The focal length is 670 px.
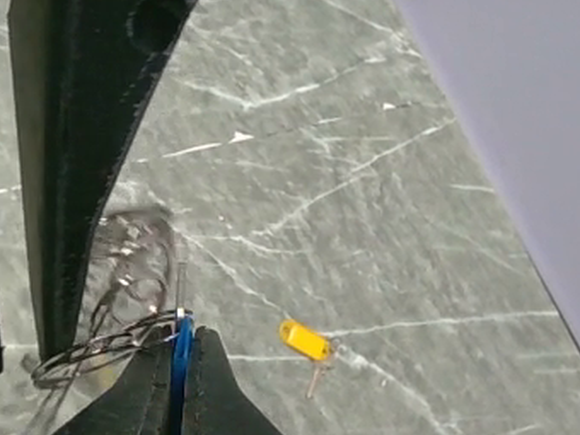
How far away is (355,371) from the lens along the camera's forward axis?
0.599 m

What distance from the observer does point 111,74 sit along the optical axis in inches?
3.61

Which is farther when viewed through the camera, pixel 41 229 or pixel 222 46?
pixel 222 46

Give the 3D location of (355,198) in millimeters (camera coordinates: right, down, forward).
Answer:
(63, -18, 681)

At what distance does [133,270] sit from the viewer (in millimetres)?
533

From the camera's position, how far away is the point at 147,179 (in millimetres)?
573

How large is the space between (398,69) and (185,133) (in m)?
0.295

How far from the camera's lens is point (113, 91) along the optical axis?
9.4cm

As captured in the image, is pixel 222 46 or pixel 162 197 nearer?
pixel 162 197

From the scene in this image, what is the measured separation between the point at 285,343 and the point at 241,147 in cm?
18.9

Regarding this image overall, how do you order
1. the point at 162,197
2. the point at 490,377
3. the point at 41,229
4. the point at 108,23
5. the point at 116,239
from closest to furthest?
the point at 108,23, the point at 41,229, the point at 116,239, the point at 162,197, the point at 490,377

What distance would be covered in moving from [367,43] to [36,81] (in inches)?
28.11

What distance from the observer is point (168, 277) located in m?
0.545

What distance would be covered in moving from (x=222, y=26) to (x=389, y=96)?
202 mm

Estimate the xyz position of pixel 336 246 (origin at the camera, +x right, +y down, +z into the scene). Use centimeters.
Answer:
(4.3, 2.8, 64.6)

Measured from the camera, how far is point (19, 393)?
45.1 cm

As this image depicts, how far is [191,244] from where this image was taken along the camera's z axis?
56.9 centimetres

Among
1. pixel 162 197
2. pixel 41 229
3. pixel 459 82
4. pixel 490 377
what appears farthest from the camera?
pixel 459 82

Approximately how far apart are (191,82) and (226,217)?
0.140 m

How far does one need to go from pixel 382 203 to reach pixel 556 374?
25.3 centimetres

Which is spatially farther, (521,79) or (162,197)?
(521,79)

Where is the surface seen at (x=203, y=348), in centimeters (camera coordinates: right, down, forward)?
(-1.7, 2.5, 12.8)

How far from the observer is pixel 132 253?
0.539m
